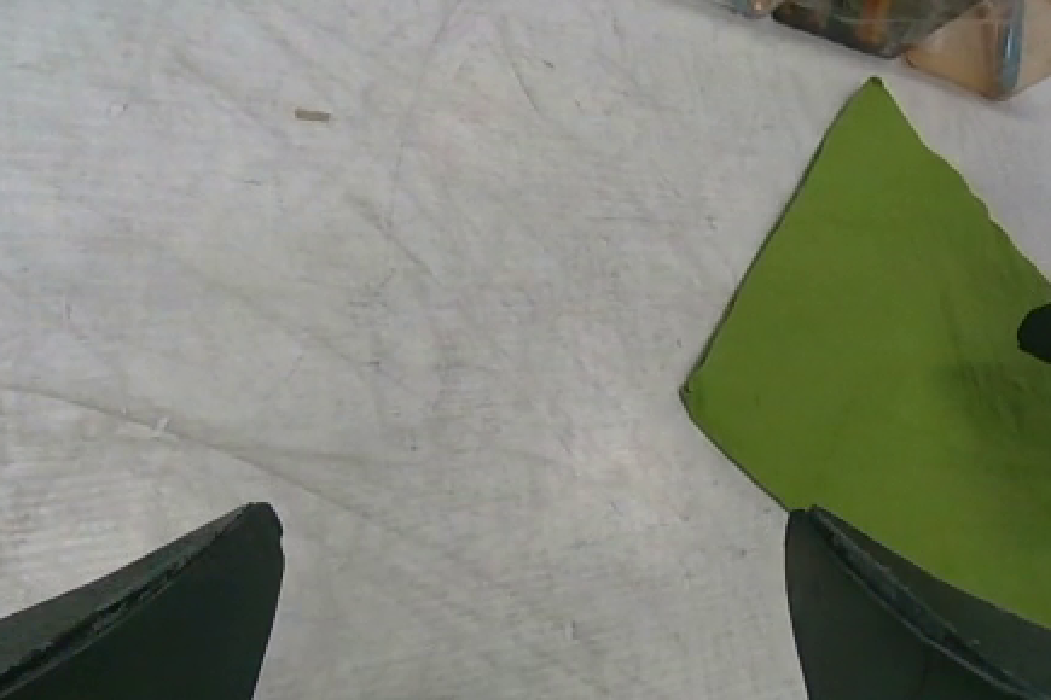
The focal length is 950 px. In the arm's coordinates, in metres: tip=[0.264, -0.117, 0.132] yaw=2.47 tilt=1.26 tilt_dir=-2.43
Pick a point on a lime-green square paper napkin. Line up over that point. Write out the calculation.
Lime-green square paper napkin: pixel (866, 382)
Spot straight below the gripper: (323, 607)
Gap right in the image ≈ 0.203 m
Gap up in the image ≈ 0.101 m
Image right, in the arm's axes = (cos(yaw), sin(yaw)) = (cos(2.47), sin(2.47)) = (-0.783, 0.622)
Image up, in the arm's axes = (-sin(yaw), cos(yaw)) = (-0.622, -0.783)
Move = gap right · image right + gap up · image up = 0.203 · (-0.783, 0.622) + 0.101 · (-0.622, -0.783) = (-0.222, 0.047) m
Target = tip + move = (0.264, -0.117) + (-0.222, 0.047) = (0.042, -0.070) m
Distance to move = √((-0.222)² + 0.047²) = 0.227 m
Lined up before moving (within 0.02 m)? 0.227 ≥ 0.02, so no
